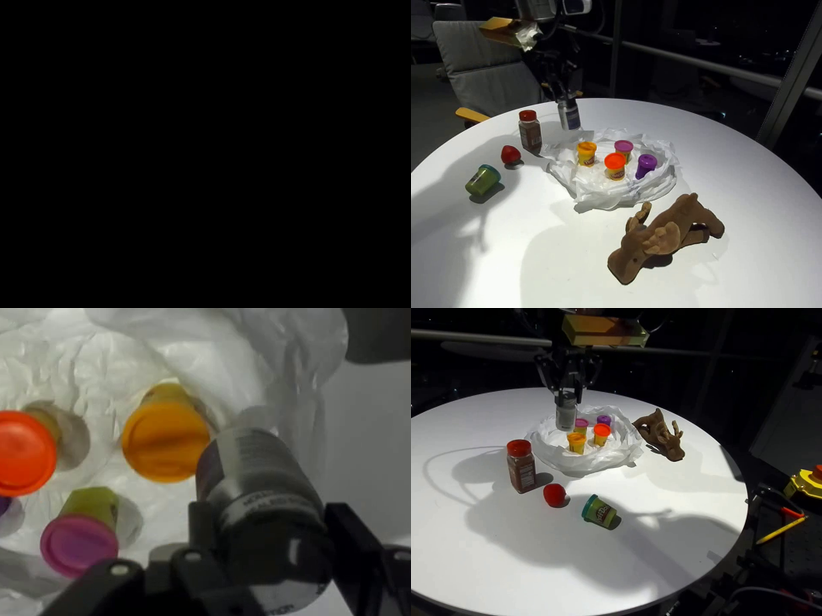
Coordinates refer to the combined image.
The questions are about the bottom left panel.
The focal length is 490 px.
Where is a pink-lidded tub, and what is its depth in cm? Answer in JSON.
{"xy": [78, 543], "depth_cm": 32.0}
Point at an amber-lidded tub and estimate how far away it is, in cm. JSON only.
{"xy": [166, 441], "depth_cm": 28.2}
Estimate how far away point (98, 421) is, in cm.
32.4
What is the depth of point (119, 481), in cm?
35.1
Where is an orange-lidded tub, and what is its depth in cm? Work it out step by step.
Position in the image: (13, 452)
Edge pixels: (9, 497), (14, 411)
Apparent size = sqrt((14 - 9)^2 + (497 - 411)^2) = 86 px
True size: about 5.1 cm
Distance = focal length * true size / apparent size = 490 * 5.1 / 86 = 29.1 cm
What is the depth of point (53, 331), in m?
0.29
